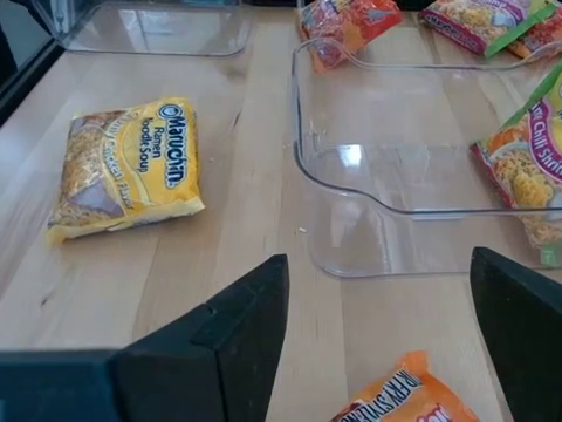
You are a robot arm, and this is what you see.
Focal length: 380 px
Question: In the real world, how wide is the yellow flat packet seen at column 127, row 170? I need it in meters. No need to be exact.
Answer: I'd put it at 0.10 m.

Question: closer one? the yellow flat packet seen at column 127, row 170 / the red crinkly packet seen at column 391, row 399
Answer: The red crinkly packet.

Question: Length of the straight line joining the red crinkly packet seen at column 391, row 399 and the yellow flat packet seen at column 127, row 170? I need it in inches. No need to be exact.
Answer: ~10 in

